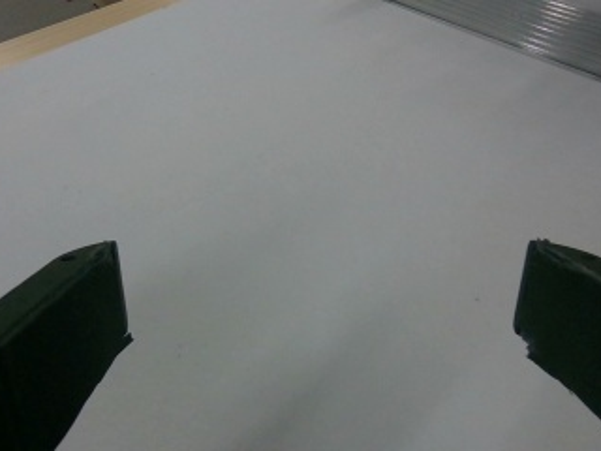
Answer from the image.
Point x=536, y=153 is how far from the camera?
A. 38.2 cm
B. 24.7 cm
B. 24.7 cm

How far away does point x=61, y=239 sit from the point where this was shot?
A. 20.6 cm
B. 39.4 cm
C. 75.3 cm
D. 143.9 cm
A. 20.6 cm

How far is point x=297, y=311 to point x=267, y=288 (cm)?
1.8 cm

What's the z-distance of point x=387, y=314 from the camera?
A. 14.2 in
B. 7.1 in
B. 7.1 in

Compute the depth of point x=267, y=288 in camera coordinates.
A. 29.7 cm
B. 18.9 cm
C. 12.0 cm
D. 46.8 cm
B. 18.9 cm

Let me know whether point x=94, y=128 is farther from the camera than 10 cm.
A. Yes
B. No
A. Yes

